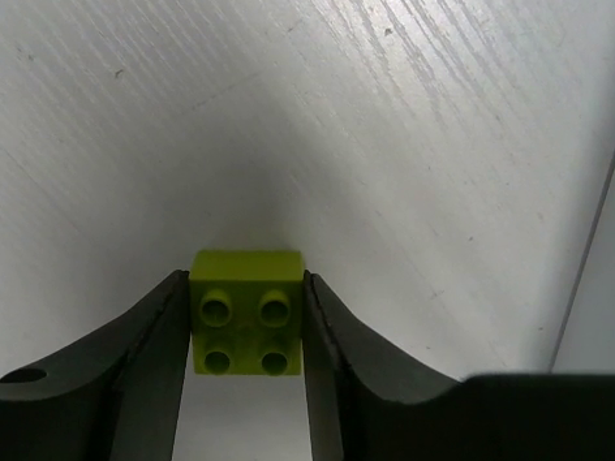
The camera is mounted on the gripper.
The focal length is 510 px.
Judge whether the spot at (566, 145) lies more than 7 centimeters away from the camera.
yes
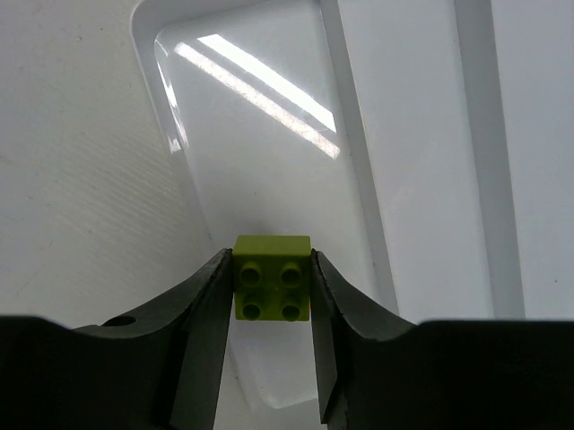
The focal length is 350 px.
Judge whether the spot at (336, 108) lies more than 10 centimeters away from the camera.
yes
